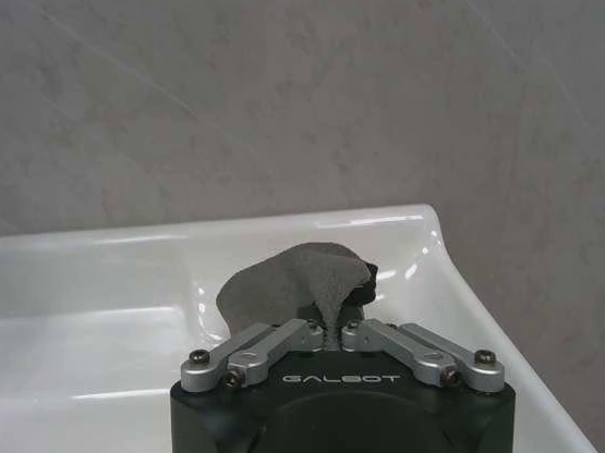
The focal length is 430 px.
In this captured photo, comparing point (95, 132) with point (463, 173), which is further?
point (463, 173)

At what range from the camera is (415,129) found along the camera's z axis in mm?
357

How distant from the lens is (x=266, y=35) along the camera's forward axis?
31.4cm

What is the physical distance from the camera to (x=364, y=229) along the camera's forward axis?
1.194ft

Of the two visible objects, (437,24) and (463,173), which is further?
(463,173)

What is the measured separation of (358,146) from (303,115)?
5.4 cm

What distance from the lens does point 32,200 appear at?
351 mm

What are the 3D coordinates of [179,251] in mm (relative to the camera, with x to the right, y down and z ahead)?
(-104, 21, 358)

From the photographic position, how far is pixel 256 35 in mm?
313

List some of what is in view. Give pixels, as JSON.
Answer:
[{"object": "dark grey towel", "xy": [294, 280]}]

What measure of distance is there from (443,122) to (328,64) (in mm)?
110

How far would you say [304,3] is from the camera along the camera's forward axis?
30.7cm

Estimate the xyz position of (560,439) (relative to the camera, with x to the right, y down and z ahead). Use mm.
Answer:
(124, 102, 203)

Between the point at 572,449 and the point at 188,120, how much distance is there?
318 mm

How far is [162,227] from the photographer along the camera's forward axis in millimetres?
363

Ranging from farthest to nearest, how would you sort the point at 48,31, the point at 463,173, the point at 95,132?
the point at 463,173 > the point at 95,132 > the point at 48,31

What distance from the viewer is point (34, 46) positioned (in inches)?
11.86

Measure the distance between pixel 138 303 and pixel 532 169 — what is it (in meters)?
0.37
